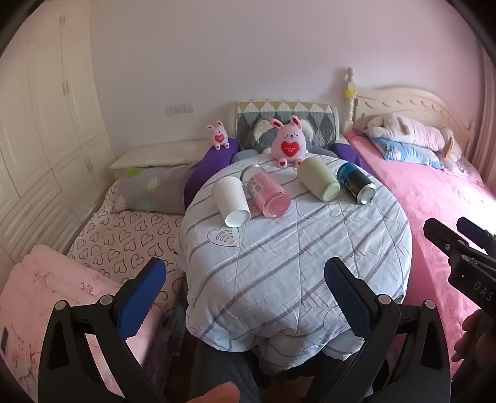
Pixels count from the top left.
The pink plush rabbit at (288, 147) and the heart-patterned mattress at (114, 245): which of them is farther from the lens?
The heart-patterned mattress.

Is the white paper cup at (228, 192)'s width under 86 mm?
Yep.

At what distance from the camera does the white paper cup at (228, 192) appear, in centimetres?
39.2 cm.

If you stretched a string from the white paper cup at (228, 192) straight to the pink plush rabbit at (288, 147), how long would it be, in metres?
0.283 m.

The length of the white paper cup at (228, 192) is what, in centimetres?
11.2 cm.

